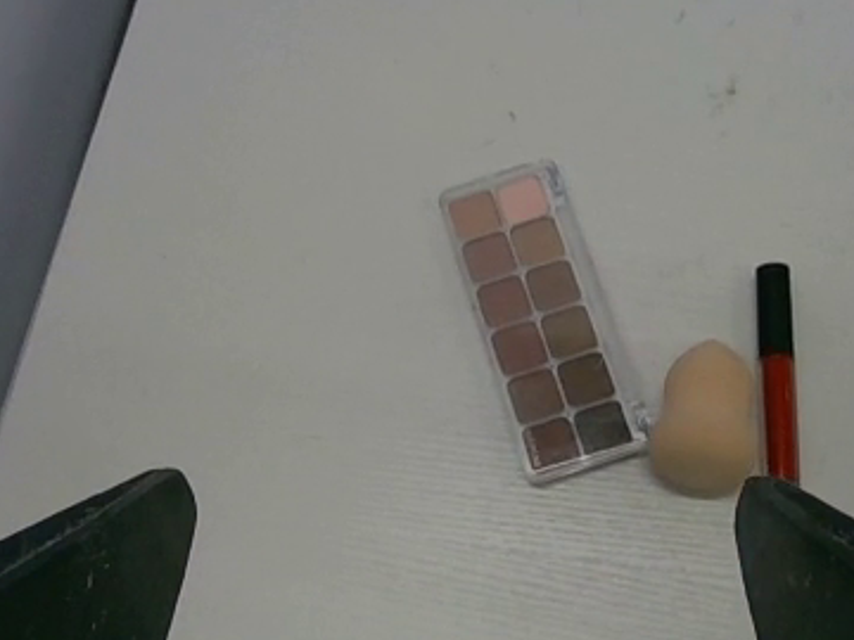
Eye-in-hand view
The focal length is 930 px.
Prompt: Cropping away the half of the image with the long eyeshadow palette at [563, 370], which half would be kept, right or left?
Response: left

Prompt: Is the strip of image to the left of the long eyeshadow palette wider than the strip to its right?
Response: yes

